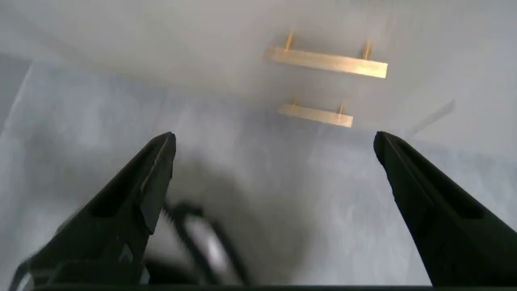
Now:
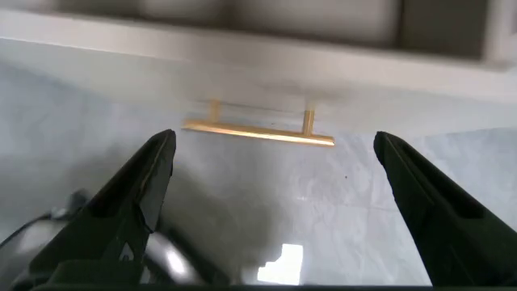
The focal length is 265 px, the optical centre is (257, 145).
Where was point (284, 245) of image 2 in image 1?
[319, 269]
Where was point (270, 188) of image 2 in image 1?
[309, 208]
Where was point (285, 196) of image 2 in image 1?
[324, 219]
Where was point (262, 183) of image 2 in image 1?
[302, 202]
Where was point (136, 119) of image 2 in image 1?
[196, 130]
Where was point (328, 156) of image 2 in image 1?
[372, 184]
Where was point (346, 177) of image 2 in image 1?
[389, 208]
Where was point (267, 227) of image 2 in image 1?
[303, 247]
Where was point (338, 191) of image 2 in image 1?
[379, 222]
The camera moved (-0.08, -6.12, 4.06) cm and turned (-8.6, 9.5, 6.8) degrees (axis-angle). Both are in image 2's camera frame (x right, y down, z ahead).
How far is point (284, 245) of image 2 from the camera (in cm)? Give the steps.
Match in image 1: (319, 269)
Lens distortion: small
Without the rotation = (319, 269) rotated by (8.6, -9.5, -6.8) degrees = (283, 216)
Shift in y = 216 − 245 = -29 px
Pixels from centre = 216 − 145 = 71 px
Depth = (focal length × move down − pixels from centre × move ahead) / shift = (265 × (-6.12) − 71 × 4.06) / (-29) = (-1621.8 − 288.26) / (-29) = -1910.06 / (-29) = 65.9 cm
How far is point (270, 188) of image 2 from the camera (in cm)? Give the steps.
Match in image 1: (309, 208)
Lens distortion: small
Without the rotation = (309, 208) rotated by (8.6, -9.5, -6.8) degrees = (268, 163)
Shift in y = 163 − 188 = -25 px
Pixels from centre = 163 − 145 = 18 px
Depth = (focal length × move down − pixels from centre × move ahead) / shift = (265 × (-6.12) − 18 × 4.06) / (-25) = (-1621.8 − 73.08) / (-25) = -1694.88 / (-25) = 67.8 cm
